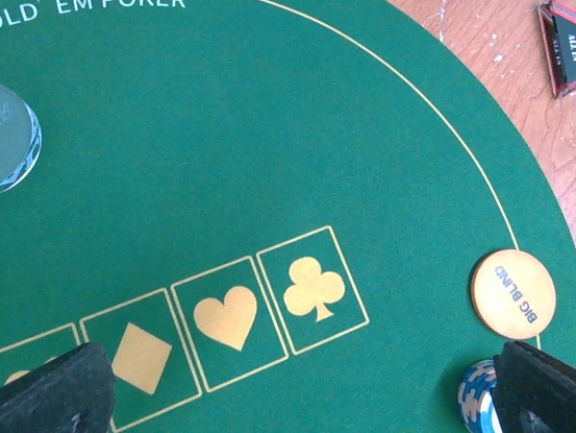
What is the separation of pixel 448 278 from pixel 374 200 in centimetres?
5.8

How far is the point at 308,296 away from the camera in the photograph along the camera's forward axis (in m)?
0.21

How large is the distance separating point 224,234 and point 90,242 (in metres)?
0.07

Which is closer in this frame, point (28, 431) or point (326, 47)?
point (28, 431)

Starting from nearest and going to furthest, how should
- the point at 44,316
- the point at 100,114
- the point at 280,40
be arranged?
1. the point at 44,316
2. the point at 100,114
3. the point at 280,40

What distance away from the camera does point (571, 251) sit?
0.23m

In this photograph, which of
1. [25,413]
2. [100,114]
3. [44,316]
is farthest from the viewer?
[100,114]

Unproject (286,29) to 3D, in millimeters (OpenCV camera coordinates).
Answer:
(-1, -110, 241)

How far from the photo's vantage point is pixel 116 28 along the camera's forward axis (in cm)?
22.9

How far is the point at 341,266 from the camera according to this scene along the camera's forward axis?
216 millimetres

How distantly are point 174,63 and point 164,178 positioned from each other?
0.07 metres

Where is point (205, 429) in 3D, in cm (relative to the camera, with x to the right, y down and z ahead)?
(-3.9, 10.1, 19.3)

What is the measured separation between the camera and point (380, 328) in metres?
0.21

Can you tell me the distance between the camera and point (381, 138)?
23.4cm

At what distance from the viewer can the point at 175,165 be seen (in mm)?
217

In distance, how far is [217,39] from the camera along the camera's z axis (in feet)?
0.77

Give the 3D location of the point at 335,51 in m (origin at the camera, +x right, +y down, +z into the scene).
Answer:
(0.029, -0.098, 0.242)

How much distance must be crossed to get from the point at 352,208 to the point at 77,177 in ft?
0.47

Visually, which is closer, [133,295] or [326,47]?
[133,295]

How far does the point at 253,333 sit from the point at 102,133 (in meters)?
0.13

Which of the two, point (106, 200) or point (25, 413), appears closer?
point (25, 413)

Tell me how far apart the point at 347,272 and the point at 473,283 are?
7.0cm

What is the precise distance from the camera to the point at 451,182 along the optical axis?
233mm
